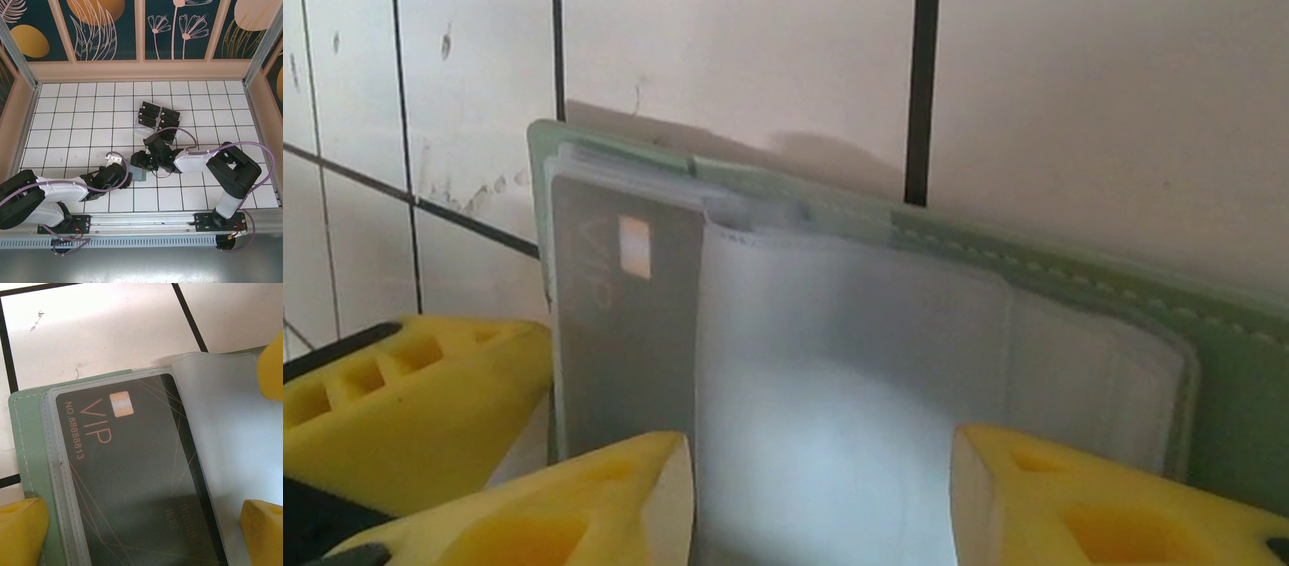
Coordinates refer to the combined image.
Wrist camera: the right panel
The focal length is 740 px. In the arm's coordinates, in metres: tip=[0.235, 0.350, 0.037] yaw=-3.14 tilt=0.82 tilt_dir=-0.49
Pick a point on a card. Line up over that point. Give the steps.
Card: at (608, 300)
Where the gripper would land: (904, 423)
Gap right in the image ≈ -0.069 m
Gap up in the image ≈ 0.008 m
Image right, in the arm's axes = (cos(yaw), sin(yaw)) = (cos(-3.14), sin(-3.14)) = (-1.000, -0.002)
Image up, in the arm's axes = (-sin(yaw), cos(yaw)) = (0.002, -1.000)
Move = gap right × image right + gap up × image up = -0.069 × (-1.000, -0.002) + 0.008 × (0.002, -1.000) = (0.069, -0.008) m
Target = tip + move = (0.235, 0.350) + (0.069, -0.008) = (0.304, 0.342) m
Length of the move = √(0.069² + (-0.008)²) = 0.069 m
Lined up before moving (within 0.02 m)? 0.069 ≥ 0.02, so no
